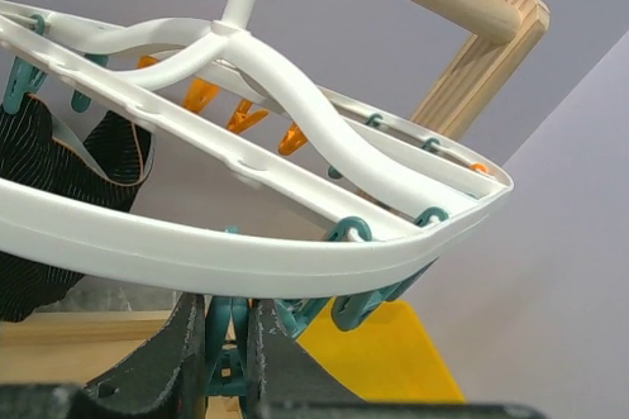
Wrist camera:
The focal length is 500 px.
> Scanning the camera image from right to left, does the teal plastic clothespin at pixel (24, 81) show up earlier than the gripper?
no
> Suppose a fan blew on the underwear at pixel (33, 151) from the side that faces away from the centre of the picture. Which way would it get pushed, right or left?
right
